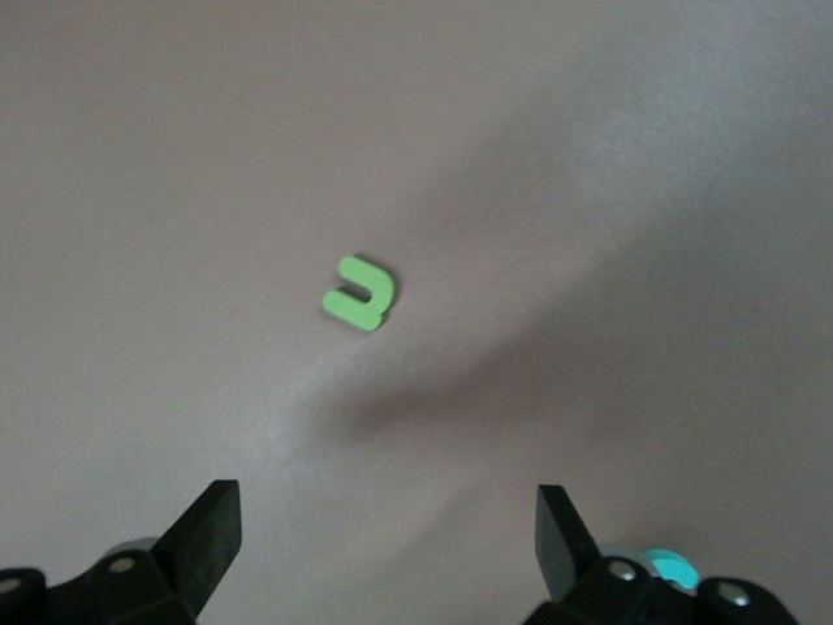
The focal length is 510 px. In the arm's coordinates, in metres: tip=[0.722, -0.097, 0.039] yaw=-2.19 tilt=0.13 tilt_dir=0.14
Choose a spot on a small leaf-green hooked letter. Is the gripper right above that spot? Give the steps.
Small leaf-green hooked letter: pixel (383, 287)
Where the gripper would land: (405, 471)
Offset right in the image ≈ -0.005 m
Offset up in the image ≈ 0.075 m
Image right, in the arm's axes = (cos(yaw), sin(yaw)) = (cos(-2.19), sin(-2.19)) = (-0.580, -0.814)
Image up, in the arm's axes = (-sin(yaw), cos(yaw)) = (0.814, -0.580)
Move = offset right × image right + offset up × image up = -0.005 × (-0.580, -0.814) + 0.075 × (0.814, -0.580) = (0.064, -0.039) m
Goal = tip + move = (0.722, -0.097) + (0.064, -0.039) = (0.786, -0.136) m
Distance to move = √(0.064² + (-0.039)²) = 0.075 m
Lined up (within 0.02 m)? 0.075 ≥ 0.02, so no
